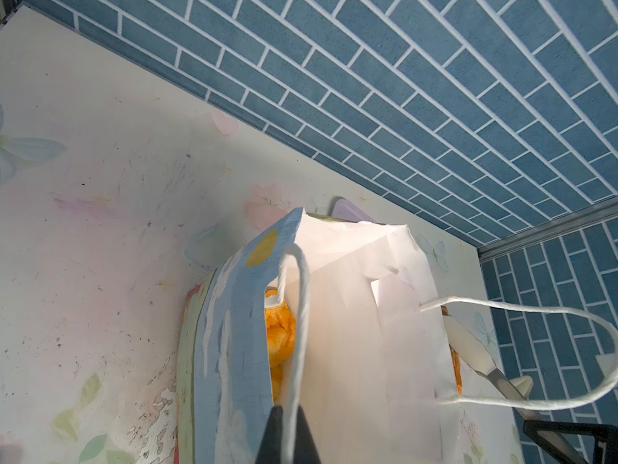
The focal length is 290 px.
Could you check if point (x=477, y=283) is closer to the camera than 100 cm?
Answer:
yes
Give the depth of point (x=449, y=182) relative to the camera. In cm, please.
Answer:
I'd say 71.6 cm.
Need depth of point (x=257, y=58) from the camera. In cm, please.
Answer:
About 48.4 cm.
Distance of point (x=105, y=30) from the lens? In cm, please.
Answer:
Estimated at 45.0 cm.
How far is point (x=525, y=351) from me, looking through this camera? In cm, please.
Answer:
That's 79.3 cm.
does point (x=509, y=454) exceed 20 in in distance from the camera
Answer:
yes
